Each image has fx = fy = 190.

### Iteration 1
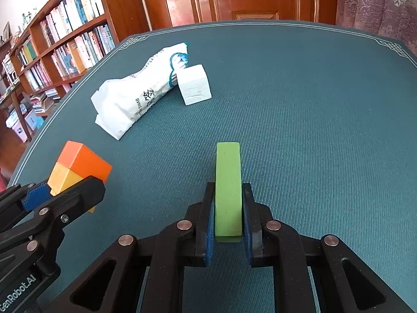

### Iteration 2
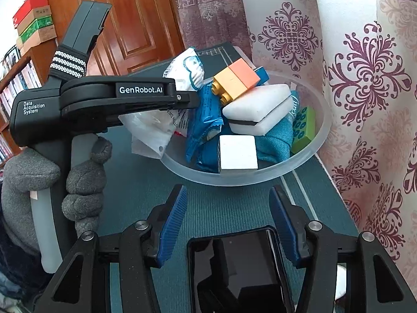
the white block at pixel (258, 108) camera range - 16.6 cm
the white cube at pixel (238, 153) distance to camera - 15.7 cm
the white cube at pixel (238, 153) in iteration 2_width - 3.1 cm
